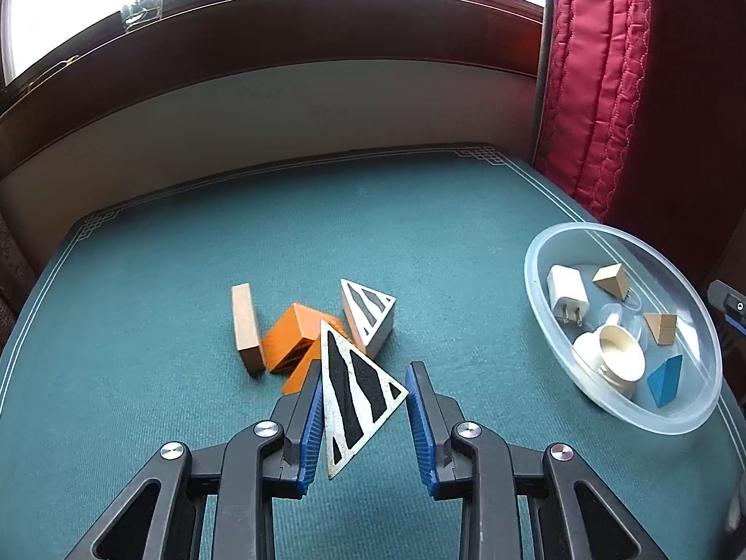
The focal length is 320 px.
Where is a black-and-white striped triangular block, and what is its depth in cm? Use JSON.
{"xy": [360, 394], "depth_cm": 10.0}
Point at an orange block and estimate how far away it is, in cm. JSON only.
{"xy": [286, 343], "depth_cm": 19.4}
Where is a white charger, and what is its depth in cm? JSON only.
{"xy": [568, 297], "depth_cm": 20.7}
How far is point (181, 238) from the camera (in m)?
0.31
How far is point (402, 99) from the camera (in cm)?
42.3
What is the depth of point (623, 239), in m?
0.25
